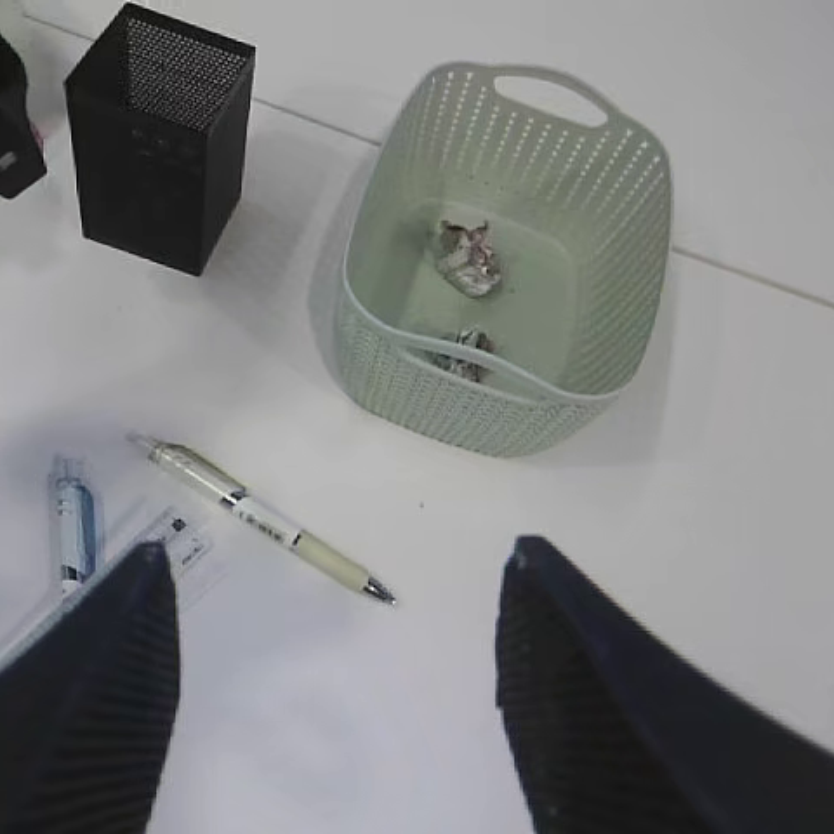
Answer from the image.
<question>lateral/vertical alignment correction for the black pen holder @ (160,87)
Reply in plain English.</question>
<answer>It needs 8.8 cm left and 2.6 cm up.</answer>
<question>Report the distance the black pen holder @ (160,87) lies ahead of the fingertips along the gripper's heading. Reply in plain English.</question>
<answer>Approximately 40.1 cm.</answer>
